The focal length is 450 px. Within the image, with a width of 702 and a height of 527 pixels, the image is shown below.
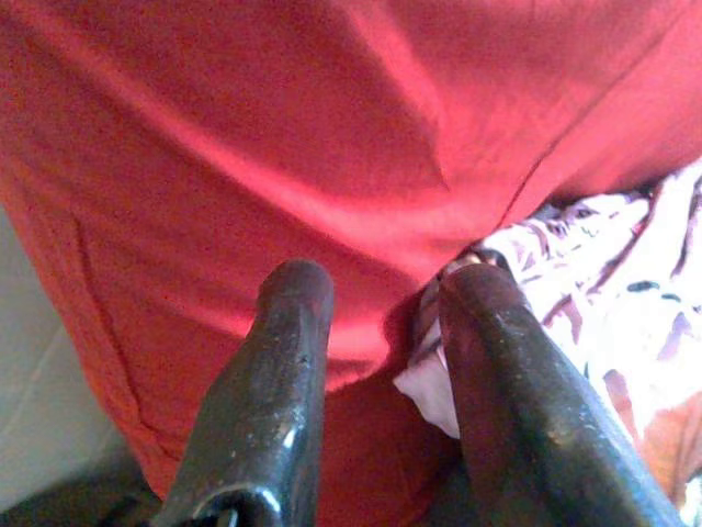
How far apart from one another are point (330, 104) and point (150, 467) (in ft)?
1.247

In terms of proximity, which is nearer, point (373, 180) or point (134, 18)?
point (134, 18)

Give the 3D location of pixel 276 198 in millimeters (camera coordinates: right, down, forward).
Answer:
(-29, -25, 170)

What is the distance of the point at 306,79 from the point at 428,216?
0.126m

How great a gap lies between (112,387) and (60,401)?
0.779 feet

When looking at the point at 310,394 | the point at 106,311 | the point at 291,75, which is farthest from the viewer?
the point at 106,311

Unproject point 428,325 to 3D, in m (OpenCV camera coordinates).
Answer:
(0.067, 0.055, 0.392)

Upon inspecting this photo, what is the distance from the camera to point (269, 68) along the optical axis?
5.18 inches

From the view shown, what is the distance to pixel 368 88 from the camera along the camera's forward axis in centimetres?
14.9

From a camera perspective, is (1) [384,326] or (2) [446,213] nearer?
(2) [446,213]

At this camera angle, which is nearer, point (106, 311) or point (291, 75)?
point (291, 75)

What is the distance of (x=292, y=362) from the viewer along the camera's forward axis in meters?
0.064

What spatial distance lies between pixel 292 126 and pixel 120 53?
0.054 meters

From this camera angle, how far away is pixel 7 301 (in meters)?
0.356

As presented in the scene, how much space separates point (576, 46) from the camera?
0.183 m

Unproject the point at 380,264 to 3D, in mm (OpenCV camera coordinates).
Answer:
(16, 0, 251)

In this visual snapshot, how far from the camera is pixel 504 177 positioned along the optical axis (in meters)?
0.254

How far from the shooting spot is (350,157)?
0.173 meters

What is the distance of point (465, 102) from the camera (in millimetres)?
180

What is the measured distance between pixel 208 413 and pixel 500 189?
9.57 inches

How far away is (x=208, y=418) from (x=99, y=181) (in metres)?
0.122

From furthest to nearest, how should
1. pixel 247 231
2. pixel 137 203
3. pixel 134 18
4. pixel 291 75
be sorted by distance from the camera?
pixel 247 231 → pixel 137 203 → pixel 291 75 → pixel 134 18

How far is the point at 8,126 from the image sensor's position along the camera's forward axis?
13.9 centimetres
